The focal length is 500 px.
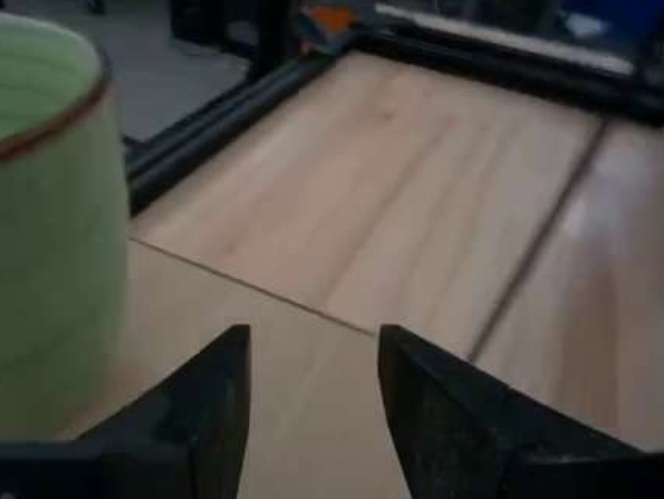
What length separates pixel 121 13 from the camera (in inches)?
119.49

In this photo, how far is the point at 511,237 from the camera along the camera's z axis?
0.337 meters

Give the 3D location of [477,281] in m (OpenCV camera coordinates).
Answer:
(0.083, 0.019, 0.299)

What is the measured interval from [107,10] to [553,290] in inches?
138.19

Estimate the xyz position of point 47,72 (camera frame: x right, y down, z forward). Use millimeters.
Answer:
(-75, -47, 126)

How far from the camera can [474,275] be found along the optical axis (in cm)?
30.3

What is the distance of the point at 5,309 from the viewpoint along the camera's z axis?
0.098 metres

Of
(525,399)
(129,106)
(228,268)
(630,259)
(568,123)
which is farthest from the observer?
(129,106)

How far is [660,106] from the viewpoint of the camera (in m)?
0.494

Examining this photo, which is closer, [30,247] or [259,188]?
[30,247]

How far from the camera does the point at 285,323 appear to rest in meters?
0.195

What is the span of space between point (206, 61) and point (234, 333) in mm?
2827

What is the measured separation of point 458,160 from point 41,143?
0.355 m

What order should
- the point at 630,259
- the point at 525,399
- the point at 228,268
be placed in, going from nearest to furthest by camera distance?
the point at 525,399
the point at 228,268
the point at 630,259

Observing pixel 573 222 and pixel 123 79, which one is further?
pixel 123 79

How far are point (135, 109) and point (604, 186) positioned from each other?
2166 mm

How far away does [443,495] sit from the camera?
7.8cm

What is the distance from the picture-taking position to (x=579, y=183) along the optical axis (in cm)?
40.0

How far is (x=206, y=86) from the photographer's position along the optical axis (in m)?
2.436

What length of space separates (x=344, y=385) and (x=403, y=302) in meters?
0.106

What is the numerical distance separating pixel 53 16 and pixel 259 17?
136.9 cm

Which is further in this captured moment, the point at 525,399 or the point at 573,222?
the point at 573,222

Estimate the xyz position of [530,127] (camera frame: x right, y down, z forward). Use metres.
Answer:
(0.172, -0.106, 0.464)
